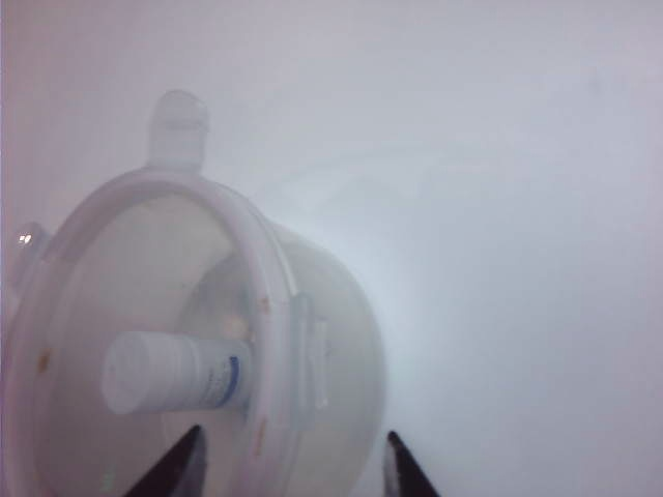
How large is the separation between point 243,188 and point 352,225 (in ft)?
0.267

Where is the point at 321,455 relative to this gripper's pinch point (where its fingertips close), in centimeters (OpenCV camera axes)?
(0.2, 5.3, 11.0)

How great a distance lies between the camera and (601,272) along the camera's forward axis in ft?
0.539

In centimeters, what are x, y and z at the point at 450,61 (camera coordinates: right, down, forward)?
(5.1, -8.5, 21.6)

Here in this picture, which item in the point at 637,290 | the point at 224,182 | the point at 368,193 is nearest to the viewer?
the point at 637,290

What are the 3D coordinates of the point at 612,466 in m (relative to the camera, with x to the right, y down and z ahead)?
(0.088, 0.070, 0.151)

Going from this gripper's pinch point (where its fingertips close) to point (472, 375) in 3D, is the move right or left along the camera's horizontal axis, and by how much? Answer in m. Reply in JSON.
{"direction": "right", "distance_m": 0.061}

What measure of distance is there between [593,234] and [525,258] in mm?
24

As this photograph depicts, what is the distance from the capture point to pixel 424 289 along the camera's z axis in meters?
0.199

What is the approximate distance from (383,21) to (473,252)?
132 millimetres

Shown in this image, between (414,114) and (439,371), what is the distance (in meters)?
0.116

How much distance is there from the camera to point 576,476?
0.510 feet

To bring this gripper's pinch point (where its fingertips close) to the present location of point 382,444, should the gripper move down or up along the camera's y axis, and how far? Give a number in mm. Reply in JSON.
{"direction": "down", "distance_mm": 43}

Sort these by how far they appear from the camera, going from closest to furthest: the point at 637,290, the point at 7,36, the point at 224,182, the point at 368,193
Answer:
the point at 637,290, the point at 368,193, the point at 224,182, the point at 7,36

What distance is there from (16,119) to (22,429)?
1.379ft

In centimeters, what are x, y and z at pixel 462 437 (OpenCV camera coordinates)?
(4.7, 7.2, 17.8)

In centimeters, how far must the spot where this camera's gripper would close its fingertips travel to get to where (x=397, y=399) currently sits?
10.7

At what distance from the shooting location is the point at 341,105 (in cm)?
24.6

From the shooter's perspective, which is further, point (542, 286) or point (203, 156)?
point (203, 156)

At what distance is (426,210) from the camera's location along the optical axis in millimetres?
206

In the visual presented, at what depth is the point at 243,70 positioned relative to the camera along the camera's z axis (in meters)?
0.297

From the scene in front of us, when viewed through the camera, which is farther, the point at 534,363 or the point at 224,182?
the point at 224,182

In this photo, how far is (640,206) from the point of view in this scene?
0.162 meters

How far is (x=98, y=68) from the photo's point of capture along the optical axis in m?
0.406

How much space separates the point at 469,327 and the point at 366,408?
0.056m

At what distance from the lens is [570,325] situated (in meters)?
0.166

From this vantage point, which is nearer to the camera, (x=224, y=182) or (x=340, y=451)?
(x=340, y=451)
